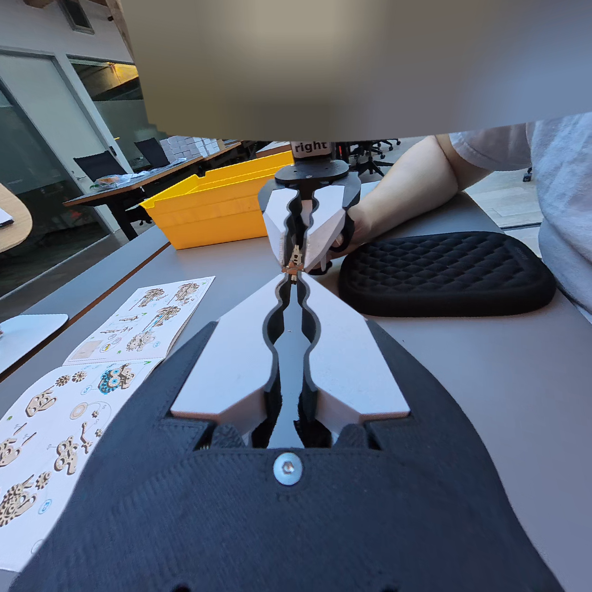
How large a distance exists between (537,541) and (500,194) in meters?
2.547

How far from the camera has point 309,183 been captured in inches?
9.06

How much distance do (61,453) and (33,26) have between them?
19.432 feet

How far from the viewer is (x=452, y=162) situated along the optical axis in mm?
344

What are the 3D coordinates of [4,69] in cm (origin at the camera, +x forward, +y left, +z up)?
(310.1, 364.4, 282.4)

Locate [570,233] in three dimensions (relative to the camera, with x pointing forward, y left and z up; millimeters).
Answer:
(194, -215, 49)

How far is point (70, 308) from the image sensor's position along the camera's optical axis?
41.5cm

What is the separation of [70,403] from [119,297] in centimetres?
20.8

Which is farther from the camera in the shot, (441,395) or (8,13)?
(8,13)

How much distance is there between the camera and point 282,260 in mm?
163

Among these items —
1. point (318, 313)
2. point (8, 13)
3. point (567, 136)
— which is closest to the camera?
point (318, 313)

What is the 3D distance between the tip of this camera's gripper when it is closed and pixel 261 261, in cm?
24.3

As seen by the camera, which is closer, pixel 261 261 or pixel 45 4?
pixel 261 261

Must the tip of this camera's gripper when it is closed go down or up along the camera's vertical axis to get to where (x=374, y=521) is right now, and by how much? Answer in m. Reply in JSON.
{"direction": "down", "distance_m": 0.054}

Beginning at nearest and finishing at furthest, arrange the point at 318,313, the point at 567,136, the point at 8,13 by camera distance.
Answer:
the point at 318,313 < the point at 567,136 < the point at 8,13

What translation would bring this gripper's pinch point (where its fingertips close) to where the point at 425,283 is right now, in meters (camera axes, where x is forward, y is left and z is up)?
(0.078, -0.121, -0.003)

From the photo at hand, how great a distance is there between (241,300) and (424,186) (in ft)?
0.963

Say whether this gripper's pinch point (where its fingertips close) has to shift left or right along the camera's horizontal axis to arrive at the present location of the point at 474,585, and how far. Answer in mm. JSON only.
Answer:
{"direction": "right", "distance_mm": 27}

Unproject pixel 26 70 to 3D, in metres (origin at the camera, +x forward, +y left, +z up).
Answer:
(3.308, 3.583, 3.000)

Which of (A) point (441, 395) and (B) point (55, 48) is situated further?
(B) point (55, 48)

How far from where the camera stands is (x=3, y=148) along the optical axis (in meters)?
3.108

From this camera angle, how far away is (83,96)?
3827mm

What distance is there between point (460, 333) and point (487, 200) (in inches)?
91.37

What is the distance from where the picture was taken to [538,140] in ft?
0.703

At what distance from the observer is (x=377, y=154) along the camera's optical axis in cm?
383.7

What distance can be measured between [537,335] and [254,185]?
38.2 cm

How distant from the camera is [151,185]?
2.155 meters
